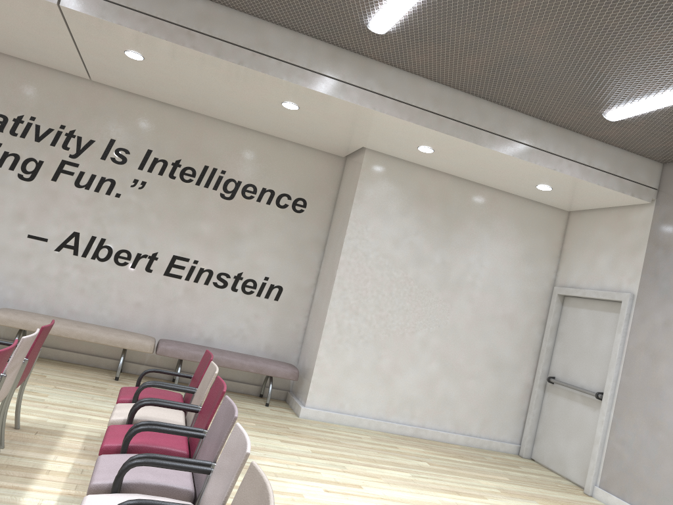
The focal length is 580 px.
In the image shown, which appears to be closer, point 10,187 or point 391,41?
point 391,41

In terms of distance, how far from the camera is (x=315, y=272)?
822cm

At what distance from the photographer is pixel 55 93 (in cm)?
728

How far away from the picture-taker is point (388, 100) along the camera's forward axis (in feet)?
19.6

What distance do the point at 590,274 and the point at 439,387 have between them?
2.49m

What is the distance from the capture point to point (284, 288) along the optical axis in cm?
809

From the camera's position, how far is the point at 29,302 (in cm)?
720

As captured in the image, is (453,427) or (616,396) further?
(453,427)

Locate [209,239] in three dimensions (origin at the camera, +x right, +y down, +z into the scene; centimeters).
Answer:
(-169, -18, 781)

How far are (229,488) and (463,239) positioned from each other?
606 centimetres

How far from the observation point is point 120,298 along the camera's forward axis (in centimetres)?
750

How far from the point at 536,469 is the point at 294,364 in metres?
3.44

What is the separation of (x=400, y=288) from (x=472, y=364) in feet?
4.91

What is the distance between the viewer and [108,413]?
5.53 metres

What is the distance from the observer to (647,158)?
6894 mm

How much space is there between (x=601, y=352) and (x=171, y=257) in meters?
5.60

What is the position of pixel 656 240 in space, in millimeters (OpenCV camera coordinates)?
(3722, -140, 6770)

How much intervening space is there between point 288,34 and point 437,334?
14.0 feet

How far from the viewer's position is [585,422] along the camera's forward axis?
722 centimetres

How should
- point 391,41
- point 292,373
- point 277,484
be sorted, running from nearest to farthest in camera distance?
point 277,484 → point 391,41 → point 292,373

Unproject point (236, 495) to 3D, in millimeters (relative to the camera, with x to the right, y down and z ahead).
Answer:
(-388, 944, 2271)

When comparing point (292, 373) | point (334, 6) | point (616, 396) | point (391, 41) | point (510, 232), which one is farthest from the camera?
point (510, 232)

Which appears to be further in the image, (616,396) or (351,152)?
(351,152)
